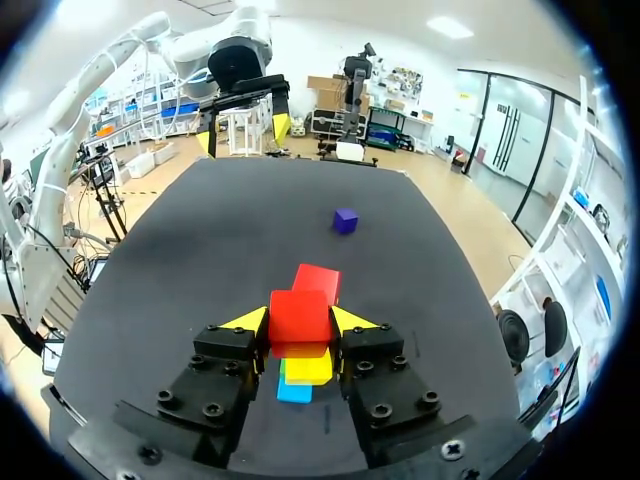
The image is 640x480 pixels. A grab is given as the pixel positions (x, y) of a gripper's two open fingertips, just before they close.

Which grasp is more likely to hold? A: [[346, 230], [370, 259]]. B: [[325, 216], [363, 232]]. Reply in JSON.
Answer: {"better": "B", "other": "finger_hits_object"}

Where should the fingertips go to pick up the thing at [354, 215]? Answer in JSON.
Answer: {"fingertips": [[331, 215], [358, 232]]}

